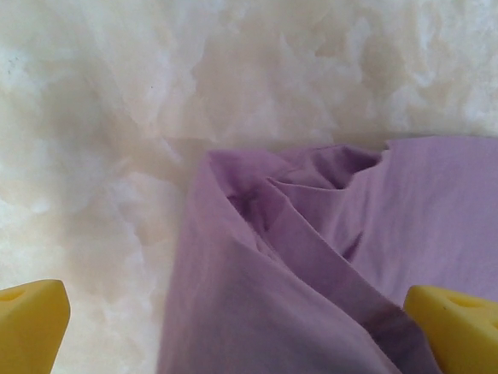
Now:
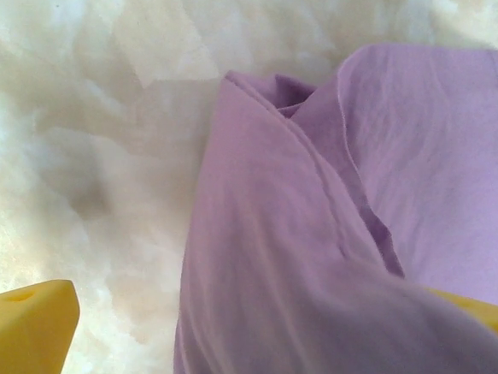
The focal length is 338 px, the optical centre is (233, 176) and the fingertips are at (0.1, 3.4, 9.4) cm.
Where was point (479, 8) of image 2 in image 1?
[442, 105]
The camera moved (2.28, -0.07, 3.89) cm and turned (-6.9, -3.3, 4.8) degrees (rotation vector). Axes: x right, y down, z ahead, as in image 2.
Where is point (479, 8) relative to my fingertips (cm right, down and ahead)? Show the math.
Match in image 1: (442, 105)
Lens distortion: small
With the camera's turn undone = (442, 105) rotated by (6.9, 3.3, -4.8) degrees = (470, 38)
Parallax in y = 38 - 8 = 30 px
Pixels from centre = 38 - 176 = -138 px
Depth = (focal length * move down - pixels from centre * move ahead) / parallax = (338 * (-0.07) - (-138) * 3.89) / 30 = (-23.66 - (-536.82)) / 30 = 513.16 / 30 = 17.1 cm
Right of the camera ~ 12.7 cm
Down from the camera ~ -8.6 cm
From the fingertips = (right, down, depth) - fingertips = (12.7, -8.6, 17.1) - (0.1, 3.4, 9.4) = (12.6, -12.0, 7.7) cm
Would the fingertips close on that exact spot? no
